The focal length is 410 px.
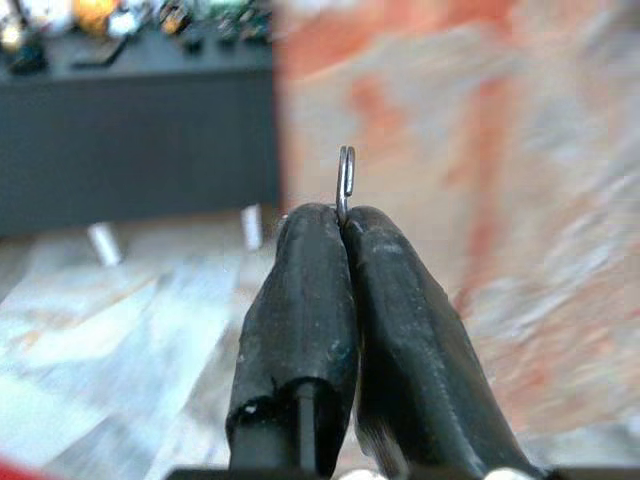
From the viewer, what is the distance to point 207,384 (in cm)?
91.4

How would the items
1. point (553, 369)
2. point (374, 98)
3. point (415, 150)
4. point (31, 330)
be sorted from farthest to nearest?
point (31, 330)
point (553, 369)
point (415, 150)
point (374, 98)

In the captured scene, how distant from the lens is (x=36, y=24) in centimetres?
86.0

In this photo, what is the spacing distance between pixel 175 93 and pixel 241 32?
21.7 cm

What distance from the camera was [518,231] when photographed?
0.897 feet

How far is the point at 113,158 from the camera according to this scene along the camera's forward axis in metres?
0.854

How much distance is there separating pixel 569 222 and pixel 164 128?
2.572 ft

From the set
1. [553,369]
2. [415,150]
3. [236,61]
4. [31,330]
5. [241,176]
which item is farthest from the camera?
[31,330]

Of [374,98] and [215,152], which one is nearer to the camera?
[374,98]

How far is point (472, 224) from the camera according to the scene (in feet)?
0.863

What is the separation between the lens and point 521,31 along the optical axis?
19.7 cm

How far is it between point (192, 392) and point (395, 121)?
86.2cm

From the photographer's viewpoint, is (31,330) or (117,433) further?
(31,330)

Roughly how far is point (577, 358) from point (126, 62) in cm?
91.1

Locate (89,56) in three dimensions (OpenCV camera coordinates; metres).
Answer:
(-0.474, -0.376, 0.820)

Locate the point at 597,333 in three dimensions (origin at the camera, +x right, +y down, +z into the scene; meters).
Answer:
(0.241, 0.082, 0.343)

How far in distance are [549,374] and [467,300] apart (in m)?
0.149

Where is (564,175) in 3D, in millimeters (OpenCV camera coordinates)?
(158, -40, 255)

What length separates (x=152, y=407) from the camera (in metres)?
0.872

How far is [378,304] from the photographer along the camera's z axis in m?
0.062

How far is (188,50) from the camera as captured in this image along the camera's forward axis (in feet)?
2.786

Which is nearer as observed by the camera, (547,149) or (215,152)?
(547,149)

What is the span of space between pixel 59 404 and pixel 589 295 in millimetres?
1012
